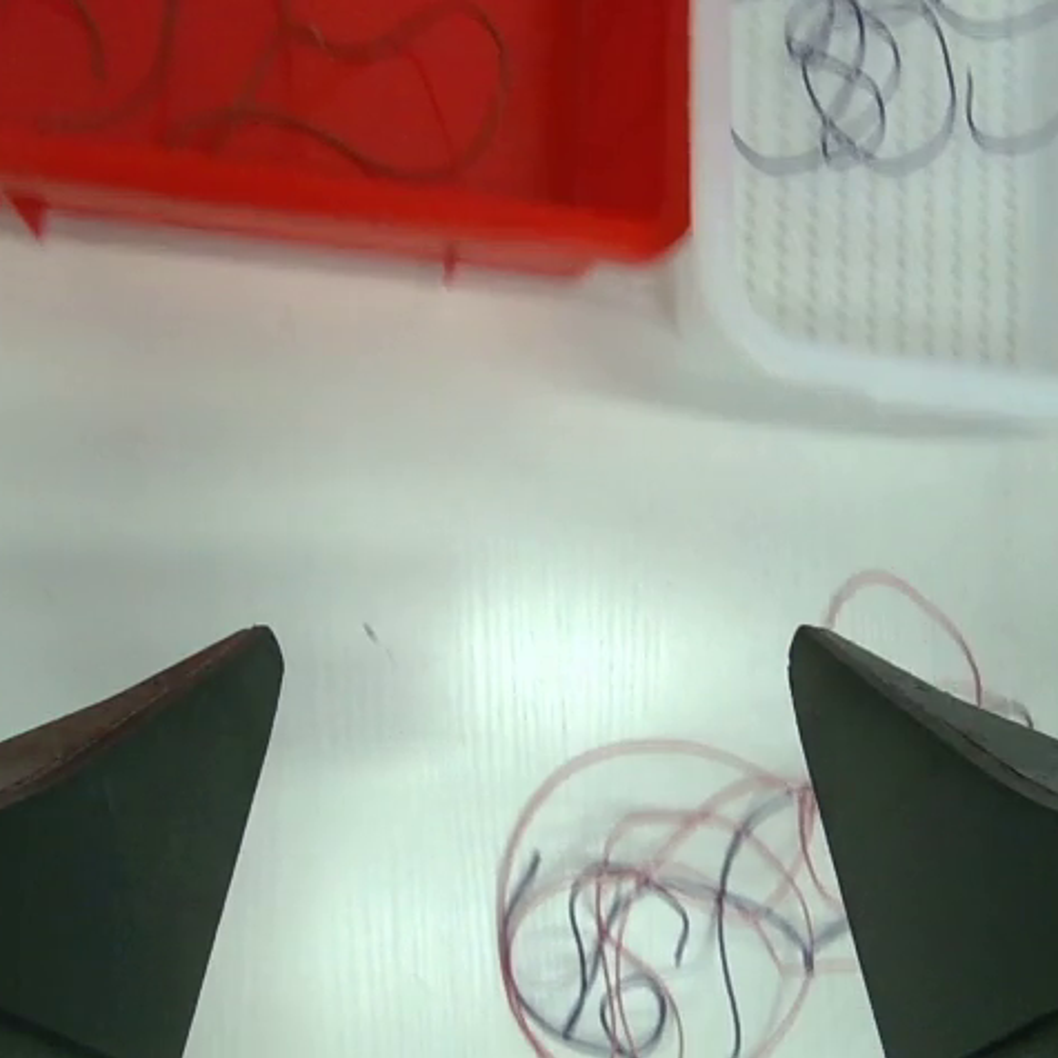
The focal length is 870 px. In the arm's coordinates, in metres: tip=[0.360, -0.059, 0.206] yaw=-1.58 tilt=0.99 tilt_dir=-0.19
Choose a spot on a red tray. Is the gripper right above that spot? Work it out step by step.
Red tray: pixel (483, 132)
Going straight down, the gripper lands at: (382, 645)
Error right in the picture: about 0.037 m
Error up in the picture: about 0.204 m
Picture right, in the arm's axes = (cos(yaw), sin(yaw)) = (cos(-1.58), sin(-1.58)) = (-0.009, -1.000)
Picture up, in the arm's axes = (-sin(yaw), cos(yaw)) = (1.000, -0.009)
Move = error right * picture right + error up * picture up = 0.037 * (-0.009, -1.000) + 0.204 * (1.000, -0.009) = (0.204, -0.039) m
New position = tip + move = (0.360, -0.059) + (0.204, -0.039) = (0.564, -0.098) m
Distance to move = sqrt(0.204^2 + (-0.039)^2) = 0.208 m
Lined up (within 0.02 m)? 0.208 >= 0.02, so no
